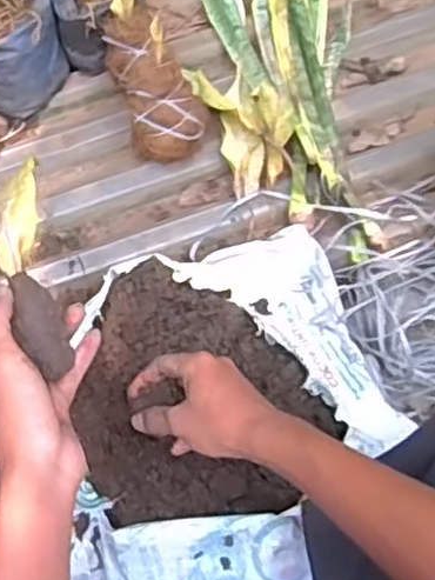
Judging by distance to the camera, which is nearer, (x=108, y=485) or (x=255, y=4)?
(x=108, y=485)

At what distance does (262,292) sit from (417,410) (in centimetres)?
19.7

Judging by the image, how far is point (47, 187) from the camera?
2.879ft

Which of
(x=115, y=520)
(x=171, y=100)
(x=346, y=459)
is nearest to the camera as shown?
(x=346, y=459)

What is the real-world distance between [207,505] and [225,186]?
0.373 meters

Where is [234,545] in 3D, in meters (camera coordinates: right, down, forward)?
(0.011, 0.211, 0.657)

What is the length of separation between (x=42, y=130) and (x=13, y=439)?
1.919 ft

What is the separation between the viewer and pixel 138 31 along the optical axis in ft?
2.751

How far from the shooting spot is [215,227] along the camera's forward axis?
34.27 inches

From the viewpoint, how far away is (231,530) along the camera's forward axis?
0.655 meters

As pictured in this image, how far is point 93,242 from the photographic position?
87.1 centimetres

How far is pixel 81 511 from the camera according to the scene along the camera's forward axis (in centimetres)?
68.8

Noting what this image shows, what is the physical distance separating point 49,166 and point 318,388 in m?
0.402

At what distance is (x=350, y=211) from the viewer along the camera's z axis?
0.834 meters

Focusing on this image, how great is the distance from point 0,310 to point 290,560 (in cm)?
33.9

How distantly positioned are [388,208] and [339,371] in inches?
8.57

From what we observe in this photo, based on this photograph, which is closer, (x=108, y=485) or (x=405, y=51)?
(x=108, y=485)

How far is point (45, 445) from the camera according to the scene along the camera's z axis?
446 millimetres

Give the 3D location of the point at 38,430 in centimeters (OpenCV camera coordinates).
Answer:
(-10.7, 8.3, 44.6)

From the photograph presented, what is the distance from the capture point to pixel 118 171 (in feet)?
2.913

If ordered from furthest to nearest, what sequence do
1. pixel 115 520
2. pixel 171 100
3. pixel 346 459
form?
pixel 171 100, pixel 115 520, pixel 346 459

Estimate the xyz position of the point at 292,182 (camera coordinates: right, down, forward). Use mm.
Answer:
(83, -124, 873)

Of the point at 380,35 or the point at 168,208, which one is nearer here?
the point at 168,208
